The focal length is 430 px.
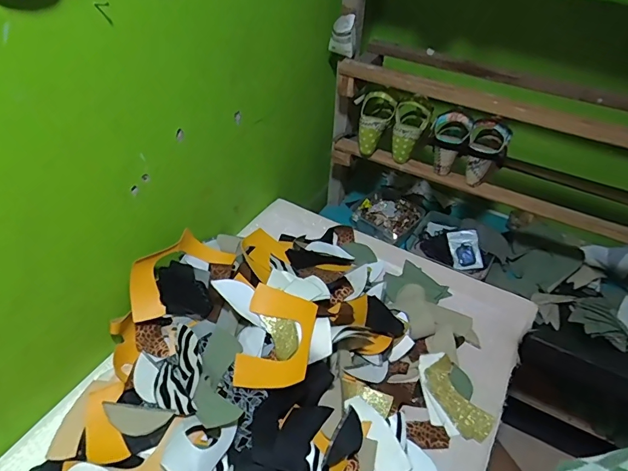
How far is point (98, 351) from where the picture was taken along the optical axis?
690mm

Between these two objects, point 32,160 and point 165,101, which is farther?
point 165,101

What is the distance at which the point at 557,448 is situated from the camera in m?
1.346

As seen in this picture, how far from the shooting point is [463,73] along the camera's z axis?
0.931 metres

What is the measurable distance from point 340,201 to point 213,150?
22.61 inches

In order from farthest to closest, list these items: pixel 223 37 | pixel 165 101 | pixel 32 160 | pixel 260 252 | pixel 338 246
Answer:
pixel 338 246
pixel 260 252
pixel 223 37
pixel 165 101
pixel 32 160

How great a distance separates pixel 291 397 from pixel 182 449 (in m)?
0.167

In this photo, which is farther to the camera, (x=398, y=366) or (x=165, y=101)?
(x=398, y=366)

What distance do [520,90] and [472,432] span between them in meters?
0.656

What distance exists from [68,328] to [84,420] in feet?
0.445

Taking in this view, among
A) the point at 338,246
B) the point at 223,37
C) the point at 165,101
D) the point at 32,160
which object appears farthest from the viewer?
the point at 338,246

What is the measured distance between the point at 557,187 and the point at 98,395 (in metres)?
0.999

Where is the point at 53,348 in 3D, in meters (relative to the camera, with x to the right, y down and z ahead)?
(-0.371, 0.161, 0.619)

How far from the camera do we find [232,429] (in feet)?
2.030

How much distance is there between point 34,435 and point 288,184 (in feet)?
2.303

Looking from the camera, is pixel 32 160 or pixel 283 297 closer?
pixel 32 160

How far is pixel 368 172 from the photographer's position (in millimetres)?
1333

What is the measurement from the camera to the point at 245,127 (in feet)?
2.702

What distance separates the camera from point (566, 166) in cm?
109.8

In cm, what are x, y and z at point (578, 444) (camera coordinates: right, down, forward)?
(77.3, 61.2, 127.0)

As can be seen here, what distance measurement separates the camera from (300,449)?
2.022ft

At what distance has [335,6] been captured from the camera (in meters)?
0.885

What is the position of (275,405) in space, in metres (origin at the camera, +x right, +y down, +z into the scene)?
(-0.059, 0.260, 0.665)
